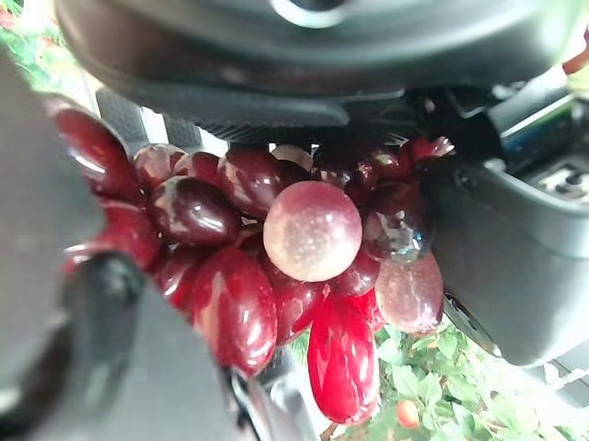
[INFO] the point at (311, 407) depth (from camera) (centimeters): 10.4
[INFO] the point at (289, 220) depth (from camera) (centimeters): 6.6
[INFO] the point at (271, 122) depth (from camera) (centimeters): 6.2
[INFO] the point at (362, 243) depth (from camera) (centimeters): 7.5
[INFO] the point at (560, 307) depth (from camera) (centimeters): 5.5
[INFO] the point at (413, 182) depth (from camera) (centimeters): 7.6
